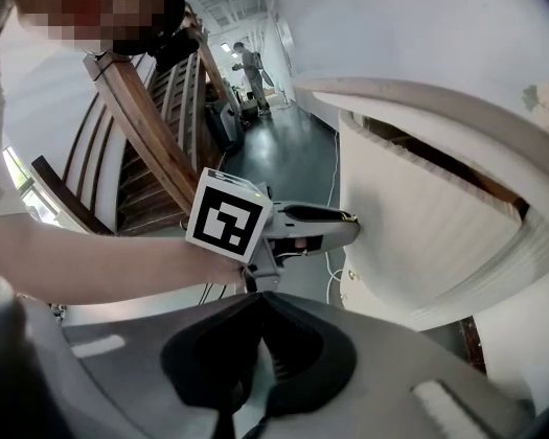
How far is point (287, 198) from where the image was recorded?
124.2cm

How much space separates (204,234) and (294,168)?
1.449m

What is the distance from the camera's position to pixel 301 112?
2.662m

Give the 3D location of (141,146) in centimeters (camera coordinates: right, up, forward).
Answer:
(-68.4, 37.8, 61.4)

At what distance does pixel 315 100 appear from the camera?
1.870 metres

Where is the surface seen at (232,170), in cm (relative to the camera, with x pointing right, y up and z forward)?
(-49.4, 58.1, 178.8)

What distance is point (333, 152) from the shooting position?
1.480 metres

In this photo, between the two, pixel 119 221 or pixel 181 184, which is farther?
pixel 119 221

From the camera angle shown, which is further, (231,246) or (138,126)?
(138,126)

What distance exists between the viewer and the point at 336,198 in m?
1.090

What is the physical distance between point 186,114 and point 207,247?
145.0cm

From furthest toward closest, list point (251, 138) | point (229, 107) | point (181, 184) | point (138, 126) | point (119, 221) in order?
point (251, 138), point (229, 107), point (119, 221), point (181, 184), point (138, 126)

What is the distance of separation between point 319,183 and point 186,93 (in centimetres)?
143.0

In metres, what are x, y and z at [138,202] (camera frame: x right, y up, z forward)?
(-1.441, 0.178, 1.337)

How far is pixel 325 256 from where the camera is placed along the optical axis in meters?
0.845

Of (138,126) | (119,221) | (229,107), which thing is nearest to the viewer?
(138,126)

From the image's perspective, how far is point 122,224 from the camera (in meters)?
1.428

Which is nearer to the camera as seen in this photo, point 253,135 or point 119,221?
point 119,221

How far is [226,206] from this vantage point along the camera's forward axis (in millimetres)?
132

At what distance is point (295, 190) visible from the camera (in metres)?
1.268

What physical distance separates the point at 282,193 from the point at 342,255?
68.8 cm

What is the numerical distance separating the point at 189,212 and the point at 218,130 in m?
1.359

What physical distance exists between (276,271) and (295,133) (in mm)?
2305
